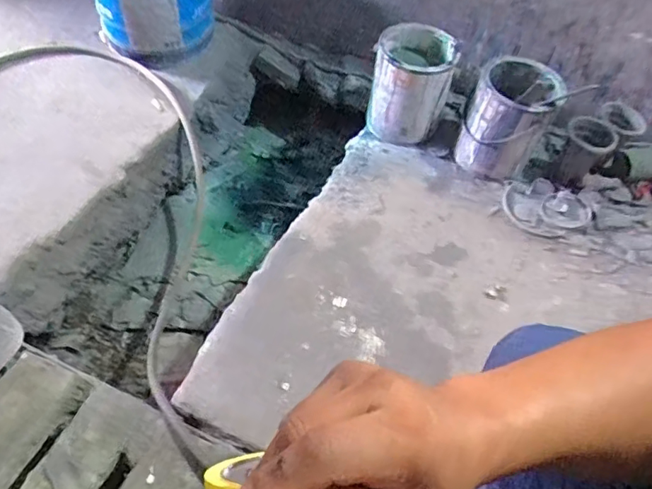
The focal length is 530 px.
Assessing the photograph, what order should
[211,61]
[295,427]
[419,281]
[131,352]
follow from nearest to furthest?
[295,427] → [419,281] → [131,352] → [211,61]

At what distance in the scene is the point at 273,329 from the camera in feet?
2.923

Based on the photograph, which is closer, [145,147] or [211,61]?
[145,147]

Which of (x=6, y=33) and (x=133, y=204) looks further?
(x=6, y=33)

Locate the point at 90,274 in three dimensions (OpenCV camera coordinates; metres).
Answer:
(-0.490, 0.063, 1.098)

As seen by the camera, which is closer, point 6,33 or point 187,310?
point 187,310

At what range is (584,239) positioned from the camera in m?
1.072

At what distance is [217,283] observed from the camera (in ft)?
4.020

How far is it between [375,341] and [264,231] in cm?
51.5

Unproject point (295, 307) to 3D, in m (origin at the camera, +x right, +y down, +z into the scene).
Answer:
(-0.053, 0.110, 0.923)

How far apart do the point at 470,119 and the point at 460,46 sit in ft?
0.545

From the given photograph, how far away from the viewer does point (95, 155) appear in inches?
43.52

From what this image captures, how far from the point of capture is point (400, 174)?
3.752 feet

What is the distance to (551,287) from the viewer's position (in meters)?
1.000

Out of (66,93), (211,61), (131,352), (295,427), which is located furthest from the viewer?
(211,61)

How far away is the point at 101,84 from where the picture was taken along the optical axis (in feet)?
4.100

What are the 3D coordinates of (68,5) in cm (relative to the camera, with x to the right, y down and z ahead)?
(-68.0, -63.2, 139.1)

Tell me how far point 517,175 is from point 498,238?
15.6 centimetres

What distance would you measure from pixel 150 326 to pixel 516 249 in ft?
2.578

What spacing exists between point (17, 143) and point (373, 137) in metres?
0.796

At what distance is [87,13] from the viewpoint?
1.344 m

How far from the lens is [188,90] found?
4.457 feet

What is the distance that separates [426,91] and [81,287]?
83.1 cm
